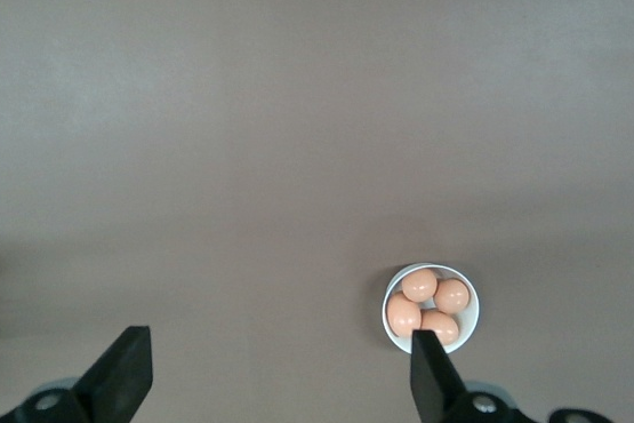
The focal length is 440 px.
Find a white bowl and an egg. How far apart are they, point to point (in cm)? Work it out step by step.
White bowl: pixel (467, 318), depth: about 55.4 cm
Egg: pixel (401, 312), depth: about 54.1 cm
Gap in the image plane: about 8.7 cm
Depth gap = 55.4 - 54.1 = 1.3 cm
Total distance = sqrt(gap in the image plane^2 + depth gap^2) = sqrt(8.7^2 + 1.3^2) = 8.8 cm
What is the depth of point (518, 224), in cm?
57.6
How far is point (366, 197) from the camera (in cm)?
57.0
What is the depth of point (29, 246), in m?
0.57
